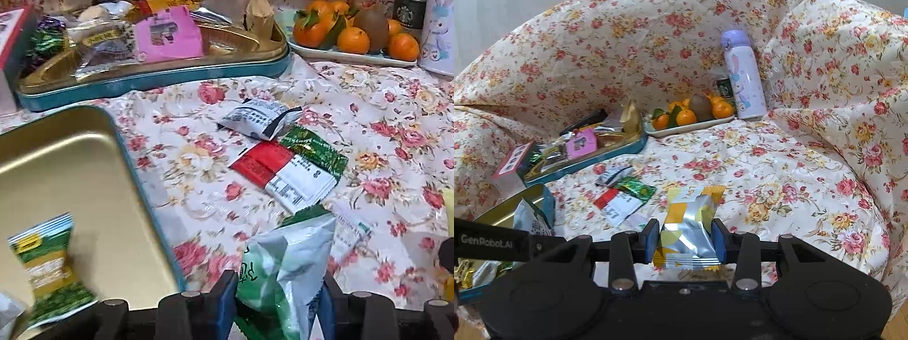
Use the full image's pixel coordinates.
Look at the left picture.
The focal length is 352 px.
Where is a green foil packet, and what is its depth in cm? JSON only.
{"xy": [313, 149], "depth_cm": 28.3}
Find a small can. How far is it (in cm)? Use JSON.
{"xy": [409, 8], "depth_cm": 43.0}
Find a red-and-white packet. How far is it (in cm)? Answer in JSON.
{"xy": [280, 172], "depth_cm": 27.3}
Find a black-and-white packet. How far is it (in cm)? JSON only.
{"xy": [256, 116], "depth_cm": 28.8}
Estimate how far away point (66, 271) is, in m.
0.188
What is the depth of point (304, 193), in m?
0.269
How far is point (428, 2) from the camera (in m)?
0.395
